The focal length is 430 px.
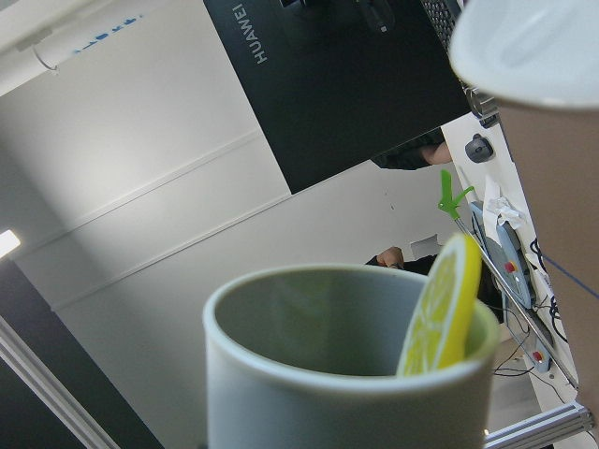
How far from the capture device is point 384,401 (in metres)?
0.085

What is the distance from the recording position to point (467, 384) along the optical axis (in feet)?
0.311

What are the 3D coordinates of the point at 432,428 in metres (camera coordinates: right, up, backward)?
(0.028, -0.043, -0.090)

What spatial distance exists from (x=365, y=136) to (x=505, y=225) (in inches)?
25.47

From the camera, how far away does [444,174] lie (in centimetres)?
137.3

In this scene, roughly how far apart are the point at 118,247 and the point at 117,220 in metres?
0.187

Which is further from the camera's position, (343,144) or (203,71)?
(203,71)

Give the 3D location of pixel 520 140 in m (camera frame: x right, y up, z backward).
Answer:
(0.328, 0.123, -0.644)

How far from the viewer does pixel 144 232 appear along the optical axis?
2805 mm

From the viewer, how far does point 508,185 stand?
1053 millimetres

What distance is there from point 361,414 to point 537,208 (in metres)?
0.718

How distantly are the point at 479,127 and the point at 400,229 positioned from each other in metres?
1.776

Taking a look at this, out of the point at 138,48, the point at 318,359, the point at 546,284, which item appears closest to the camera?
the point at 318,359

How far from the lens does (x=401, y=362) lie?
136 millimetres

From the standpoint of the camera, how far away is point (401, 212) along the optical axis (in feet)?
9.068

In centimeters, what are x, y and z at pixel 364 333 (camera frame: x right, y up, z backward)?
(2.4, -4.1, -16.1)

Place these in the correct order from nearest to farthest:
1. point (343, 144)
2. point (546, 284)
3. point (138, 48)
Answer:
1. point (343, 144)
2. point (546, 284)
3. point (138, 48)

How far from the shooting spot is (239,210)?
2756 mm

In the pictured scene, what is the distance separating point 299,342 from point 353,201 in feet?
8.560

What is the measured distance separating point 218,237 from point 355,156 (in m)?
2.215

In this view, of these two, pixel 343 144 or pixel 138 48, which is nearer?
pixel 343 144

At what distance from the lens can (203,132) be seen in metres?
2.609
